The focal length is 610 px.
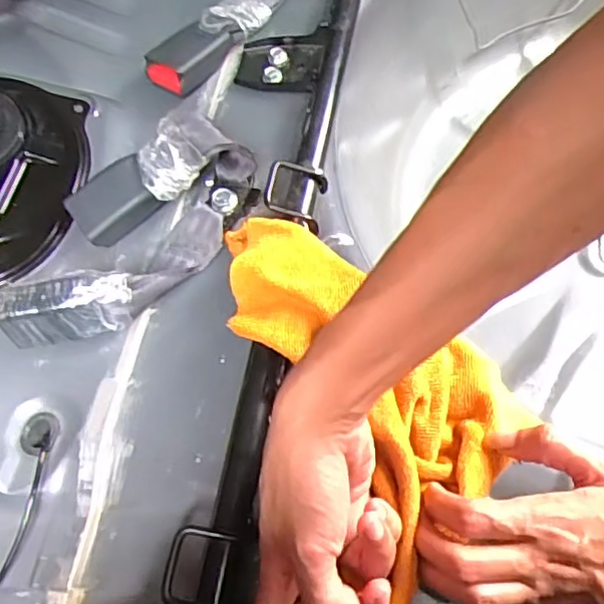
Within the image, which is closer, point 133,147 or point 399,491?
point 399,491

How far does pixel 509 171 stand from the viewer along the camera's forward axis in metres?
0.27

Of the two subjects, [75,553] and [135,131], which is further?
[135,131]

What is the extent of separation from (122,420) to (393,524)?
21.6 cm

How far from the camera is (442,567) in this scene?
346mm

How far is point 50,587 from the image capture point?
1.408 feet

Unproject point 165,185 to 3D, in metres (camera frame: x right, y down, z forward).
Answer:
(-0.110, -0.094, 0.494)

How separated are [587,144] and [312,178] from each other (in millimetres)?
266

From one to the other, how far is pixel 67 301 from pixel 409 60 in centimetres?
50.2

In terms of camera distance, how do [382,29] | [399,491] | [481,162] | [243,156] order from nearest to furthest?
[481,162] → [399,491] → [243,156] → [382,29]

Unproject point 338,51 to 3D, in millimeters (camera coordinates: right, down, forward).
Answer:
(33, -223, 545)

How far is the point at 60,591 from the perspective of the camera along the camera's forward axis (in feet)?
1.40

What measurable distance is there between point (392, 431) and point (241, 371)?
0.13 metres

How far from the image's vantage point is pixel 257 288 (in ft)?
1.46

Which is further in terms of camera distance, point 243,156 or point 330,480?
point 243,156

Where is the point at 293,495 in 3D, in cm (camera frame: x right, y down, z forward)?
(-0.4, 10.2, 32.3)

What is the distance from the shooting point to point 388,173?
0.75 metres

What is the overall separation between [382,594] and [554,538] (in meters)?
0.10

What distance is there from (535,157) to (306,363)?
0.490ft

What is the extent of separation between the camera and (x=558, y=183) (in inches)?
10.30

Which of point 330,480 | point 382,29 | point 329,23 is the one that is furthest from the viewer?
point 382,29

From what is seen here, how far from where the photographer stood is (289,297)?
433 mm

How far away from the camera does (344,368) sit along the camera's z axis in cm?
31.7
